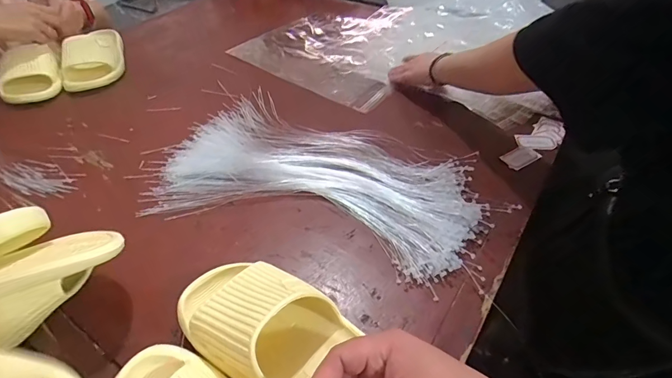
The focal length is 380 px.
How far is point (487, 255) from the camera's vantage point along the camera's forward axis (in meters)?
0.437

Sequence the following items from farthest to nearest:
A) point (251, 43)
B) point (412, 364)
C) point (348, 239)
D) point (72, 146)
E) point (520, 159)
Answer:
point (251, 43)
point (72, 146)
point (520, 159)
point (348, 239)
point (412, 364)

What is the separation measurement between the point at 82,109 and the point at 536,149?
766 millimetres

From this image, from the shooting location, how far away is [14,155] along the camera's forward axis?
0.582 metres

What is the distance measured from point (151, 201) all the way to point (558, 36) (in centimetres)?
52.6

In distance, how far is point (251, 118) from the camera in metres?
0.644

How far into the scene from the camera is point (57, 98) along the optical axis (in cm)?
72.4

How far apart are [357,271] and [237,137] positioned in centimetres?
29.6

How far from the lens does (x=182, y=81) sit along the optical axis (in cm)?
74.4

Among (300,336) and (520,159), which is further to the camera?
(520,159)

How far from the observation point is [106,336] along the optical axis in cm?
38.3

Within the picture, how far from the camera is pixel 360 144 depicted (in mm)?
563

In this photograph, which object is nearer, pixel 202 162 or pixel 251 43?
pixel 202 162

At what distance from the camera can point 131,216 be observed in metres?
0.495

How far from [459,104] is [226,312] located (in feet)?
1.623

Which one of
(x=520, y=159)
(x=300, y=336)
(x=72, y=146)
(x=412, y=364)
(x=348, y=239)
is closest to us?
(x=412, y=364)

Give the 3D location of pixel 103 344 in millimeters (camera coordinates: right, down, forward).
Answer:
(-228, 153, 378)

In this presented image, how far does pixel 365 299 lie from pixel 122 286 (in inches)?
10.45

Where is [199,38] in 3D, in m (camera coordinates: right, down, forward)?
(-0.314, -0.348, 0.888)

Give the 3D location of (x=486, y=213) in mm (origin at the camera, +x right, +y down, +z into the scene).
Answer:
(185, 30, 472)

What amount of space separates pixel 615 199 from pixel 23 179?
2.624 feet

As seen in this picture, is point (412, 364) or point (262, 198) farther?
point (262, 198)

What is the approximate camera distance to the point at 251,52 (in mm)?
839
